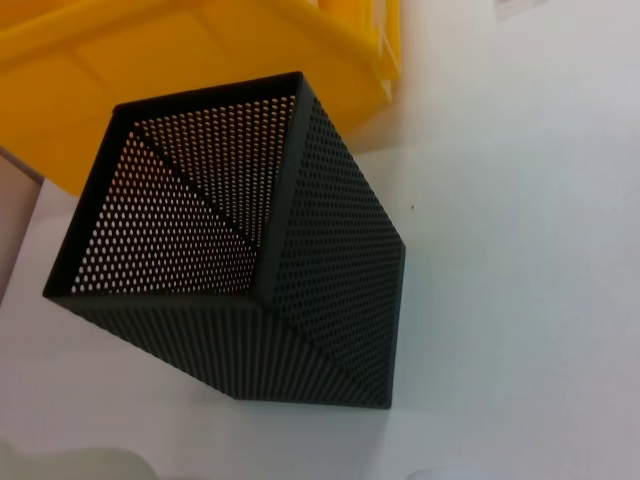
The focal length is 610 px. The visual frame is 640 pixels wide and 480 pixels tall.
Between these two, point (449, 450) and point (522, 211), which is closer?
point (449, 450)

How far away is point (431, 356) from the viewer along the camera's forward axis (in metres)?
0.23

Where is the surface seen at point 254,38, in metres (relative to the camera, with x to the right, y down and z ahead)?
(-0.023, -0.081, 0.242)

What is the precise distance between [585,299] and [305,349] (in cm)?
11.0

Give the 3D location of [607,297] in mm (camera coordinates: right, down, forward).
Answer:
(105, 20, 219)

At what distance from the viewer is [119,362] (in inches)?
11.60

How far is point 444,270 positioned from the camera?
0.25 metres

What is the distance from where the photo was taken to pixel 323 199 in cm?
18.3

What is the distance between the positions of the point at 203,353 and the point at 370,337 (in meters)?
0.06

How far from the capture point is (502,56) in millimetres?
292

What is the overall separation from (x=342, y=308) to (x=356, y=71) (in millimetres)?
111

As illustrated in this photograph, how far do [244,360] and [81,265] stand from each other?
0.192ft

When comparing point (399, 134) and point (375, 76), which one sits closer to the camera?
point (375, 76)

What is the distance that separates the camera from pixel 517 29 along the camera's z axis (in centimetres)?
29.6

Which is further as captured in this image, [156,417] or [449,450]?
[156,417]

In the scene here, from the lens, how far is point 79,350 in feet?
1.01

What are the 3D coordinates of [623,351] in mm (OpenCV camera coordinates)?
(105, 37, 208)

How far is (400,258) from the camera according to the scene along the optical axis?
253 millimetres

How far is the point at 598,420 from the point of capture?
0.20 m

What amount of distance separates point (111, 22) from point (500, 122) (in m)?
0.17

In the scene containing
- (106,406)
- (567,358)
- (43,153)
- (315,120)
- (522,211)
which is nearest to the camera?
(315,120)

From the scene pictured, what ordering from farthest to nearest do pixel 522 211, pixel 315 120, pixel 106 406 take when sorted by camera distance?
pixel 106 406, pixel 522 211, pixel 315 120

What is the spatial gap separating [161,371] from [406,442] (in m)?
0.12
